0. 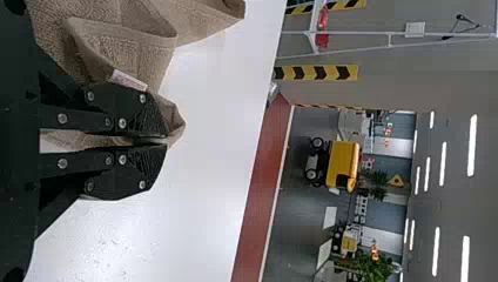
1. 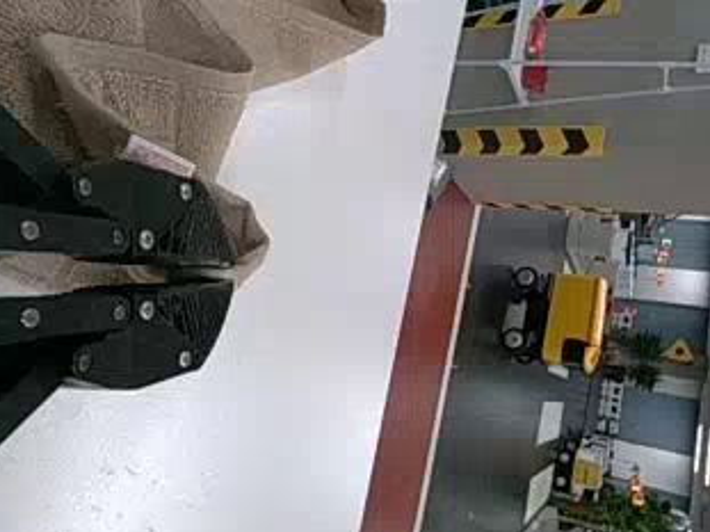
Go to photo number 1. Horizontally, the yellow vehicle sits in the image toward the right.
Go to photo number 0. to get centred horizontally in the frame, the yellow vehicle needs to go left.
